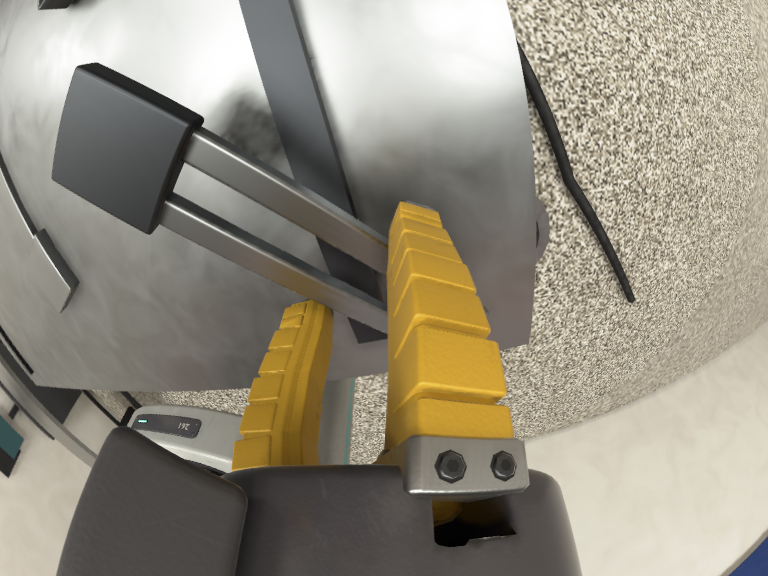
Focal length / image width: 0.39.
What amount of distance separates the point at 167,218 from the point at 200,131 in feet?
0.123

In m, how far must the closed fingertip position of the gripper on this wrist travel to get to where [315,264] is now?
0.066

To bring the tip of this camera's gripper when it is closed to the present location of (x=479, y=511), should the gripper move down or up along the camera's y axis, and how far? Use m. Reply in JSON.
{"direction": "down", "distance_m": 0.032}

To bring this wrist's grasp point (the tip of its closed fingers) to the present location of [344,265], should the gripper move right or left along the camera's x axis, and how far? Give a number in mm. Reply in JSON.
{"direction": "left", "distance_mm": 23}

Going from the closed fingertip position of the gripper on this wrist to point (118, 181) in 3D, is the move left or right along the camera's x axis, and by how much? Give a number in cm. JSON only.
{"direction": "left", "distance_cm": 9.7}

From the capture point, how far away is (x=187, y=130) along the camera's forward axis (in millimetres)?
72

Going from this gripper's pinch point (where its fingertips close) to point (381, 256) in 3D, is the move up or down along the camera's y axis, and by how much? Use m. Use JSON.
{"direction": "up", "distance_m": 0.019}

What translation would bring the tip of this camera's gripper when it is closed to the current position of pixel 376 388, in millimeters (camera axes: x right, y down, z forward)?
(-42, 554, 1460)

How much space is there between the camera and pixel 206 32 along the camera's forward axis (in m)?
0.100

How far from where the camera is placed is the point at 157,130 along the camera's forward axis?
68 millimetres

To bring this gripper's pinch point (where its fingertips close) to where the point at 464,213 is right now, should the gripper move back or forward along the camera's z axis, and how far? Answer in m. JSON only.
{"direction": "forward", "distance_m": 0.026}

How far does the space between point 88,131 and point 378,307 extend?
0.493ft

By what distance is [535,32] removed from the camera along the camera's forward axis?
0.646 metres

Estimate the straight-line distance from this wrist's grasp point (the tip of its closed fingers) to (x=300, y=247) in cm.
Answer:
7.1

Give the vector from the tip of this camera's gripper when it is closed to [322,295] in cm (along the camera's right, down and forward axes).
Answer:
(-2.8, -0.2, -0.8)

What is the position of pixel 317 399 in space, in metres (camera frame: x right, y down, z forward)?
(-0.025, 0.041, 0.104)

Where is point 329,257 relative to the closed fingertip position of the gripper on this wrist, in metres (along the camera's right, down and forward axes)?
(-0.032, -0.023, 0.029)

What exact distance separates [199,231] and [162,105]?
0.168 feet

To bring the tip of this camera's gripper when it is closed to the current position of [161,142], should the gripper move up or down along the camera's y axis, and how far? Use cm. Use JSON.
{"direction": "up", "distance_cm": 5.4}

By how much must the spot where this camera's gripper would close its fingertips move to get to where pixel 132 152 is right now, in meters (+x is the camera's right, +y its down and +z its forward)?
(-0.087, -0.052, -0.072)
